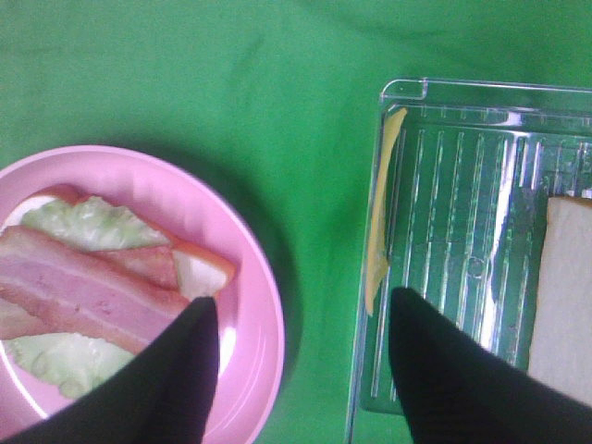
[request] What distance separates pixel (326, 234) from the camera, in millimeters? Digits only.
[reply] 278
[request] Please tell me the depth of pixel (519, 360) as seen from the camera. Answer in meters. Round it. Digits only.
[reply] 0.27
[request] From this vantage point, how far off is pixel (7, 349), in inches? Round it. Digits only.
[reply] 11
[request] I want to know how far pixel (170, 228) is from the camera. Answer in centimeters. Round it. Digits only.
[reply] 28
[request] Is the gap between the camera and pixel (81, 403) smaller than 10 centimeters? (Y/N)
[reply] Y
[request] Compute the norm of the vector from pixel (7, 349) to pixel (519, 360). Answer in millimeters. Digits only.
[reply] 308
